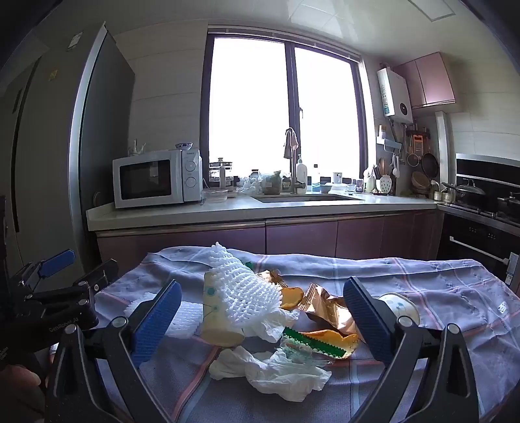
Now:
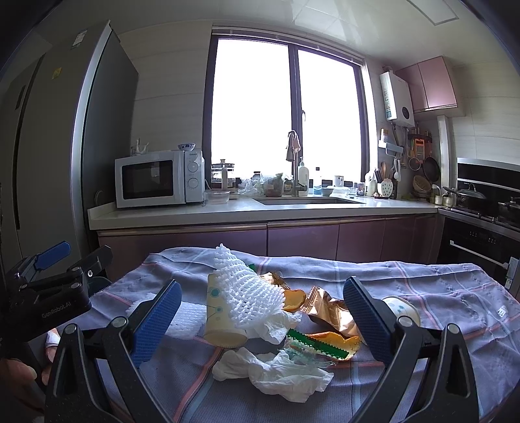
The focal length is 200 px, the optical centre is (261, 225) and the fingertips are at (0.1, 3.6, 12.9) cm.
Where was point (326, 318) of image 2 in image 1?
[323, 315]
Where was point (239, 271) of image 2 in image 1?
[235, 269]
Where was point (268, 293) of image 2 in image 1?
[264, 291]
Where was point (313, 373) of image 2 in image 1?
[310, 372]
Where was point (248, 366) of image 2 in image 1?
[245, 365]
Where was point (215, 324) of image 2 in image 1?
[212, 323]
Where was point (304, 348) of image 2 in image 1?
[301, 346]
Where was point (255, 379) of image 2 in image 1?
[252, 378]
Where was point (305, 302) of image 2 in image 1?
[303, 299]
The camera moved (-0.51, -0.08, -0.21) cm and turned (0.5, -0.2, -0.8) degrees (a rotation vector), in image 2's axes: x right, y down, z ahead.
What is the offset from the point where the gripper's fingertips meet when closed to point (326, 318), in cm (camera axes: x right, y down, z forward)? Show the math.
In image 1: (323, 315)
Lens distortion: too large to triangulate
Depth ≈ 25.5 cm
Right of the camera ≈ 9.3 cm
Down from the camera ≈ 13.3 cm
Offset = (right, down, depth) - fingertips = (9.3, 13.3, 25.5) - (0.1, 3.6, 12.9) = (9.2, 9.7, 12.6) cm
Between the fingers? no
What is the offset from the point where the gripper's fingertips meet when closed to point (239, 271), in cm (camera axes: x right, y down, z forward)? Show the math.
In image 1: (235, 269)
Lens distortion: small
Corrected for the turn = (235, 269) rotated by (-0.5, 0.2, 0.8) degrees = (235, 270)
Shift in x = 235 - 239 = -4 px, too small to triangulate
Depth ≈ 24.3 cm
Right of the camera = (x - centre x) × depth / focal length = (239 - 261) × 24.3 / 200 = -2.7 cm
Down from the camera = (y - centre y) × depth / focal length = (271 - 225) × 24.3 / 200 = 5.6 cm
Offset = (right, down, depth) - fingertips = (-2.7, 5.6, 24.3) - (0.1, 3.6, 12.9) = (-2.8, 2.0, 11.4) cm
Between the fingers? no
